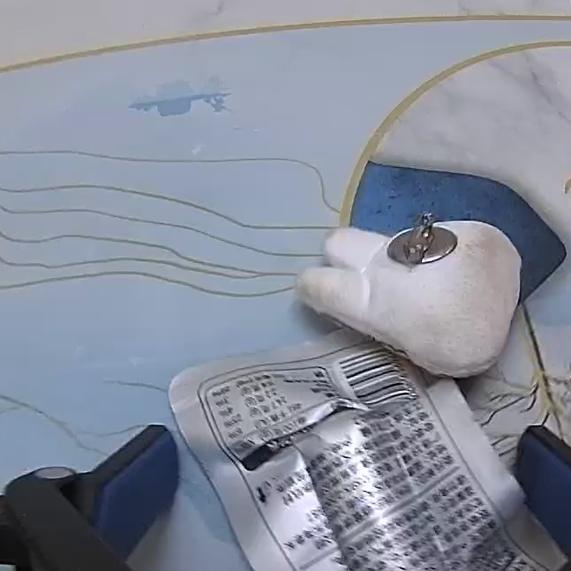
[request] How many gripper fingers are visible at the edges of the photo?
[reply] There are two gripper fingers visible.
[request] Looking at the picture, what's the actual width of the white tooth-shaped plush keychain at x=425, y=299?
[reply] Approx. 36 millimetres.
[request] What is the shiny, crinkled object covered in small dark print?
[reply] A silver foil packet
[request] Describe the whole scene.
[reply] A white, tooth-shaped plush with a metal disc and a small chain on it lies next to a shiny silver packet covered in dark print. They rest on a light blue and marble-patterned surface decorated with gold lines and a dark blue shape. Two black and blue gripper fingers reach in from the lower corners.
